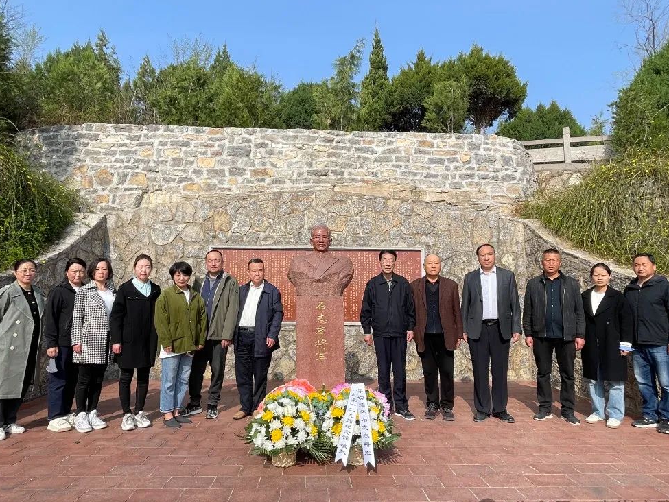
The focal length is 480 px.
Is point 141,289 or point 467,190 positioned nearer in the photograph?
point 141,289

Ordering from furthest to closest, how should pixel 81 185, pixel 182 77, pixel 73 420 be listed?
pixel 182 77 → pixel 81 185 → pixel 73 420

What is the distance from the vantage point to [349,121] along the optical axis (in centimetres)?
1438

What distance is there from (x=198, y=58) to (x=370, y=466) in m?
15.3

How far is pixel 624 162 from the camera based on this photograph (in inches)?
276

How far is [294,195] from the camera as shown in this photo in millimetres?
7490

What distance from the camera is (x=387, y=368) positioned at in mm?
4663

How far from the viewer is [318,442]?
10.9 ft

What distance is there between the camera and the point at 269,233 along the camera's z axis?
7.30 meters

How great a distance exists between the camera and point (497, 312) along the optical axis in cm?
475

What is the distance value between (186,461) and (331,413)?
3.74ft

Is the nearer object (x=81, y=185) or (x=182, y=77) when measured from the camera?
(x=81, y=185)

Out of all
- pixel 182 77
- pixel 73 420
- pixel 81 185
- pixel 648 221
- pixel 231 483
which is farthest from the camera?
pixel 182 77

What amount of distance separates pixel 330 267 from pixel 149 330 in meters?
1.79

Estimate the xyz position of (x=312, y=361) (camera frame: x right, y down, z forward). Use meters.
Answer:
(-0.20, 1.02, 4.38)

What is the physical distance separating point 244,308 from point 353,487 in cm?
225

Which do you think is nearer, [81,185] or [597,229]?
[597,229]

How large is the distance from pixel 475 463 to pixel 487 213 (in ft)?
16.0

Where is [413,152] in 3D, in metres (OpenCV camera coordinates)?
(1.39, -1.73, 8.46)

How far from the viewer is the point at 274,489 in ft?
9.65

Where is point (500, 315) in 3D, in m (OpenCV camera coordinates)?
(1.64, 0.64, 4.74)

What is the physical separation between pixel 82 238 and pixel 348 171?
4311 millimetres

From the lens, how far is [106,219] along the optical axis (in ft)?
24.2
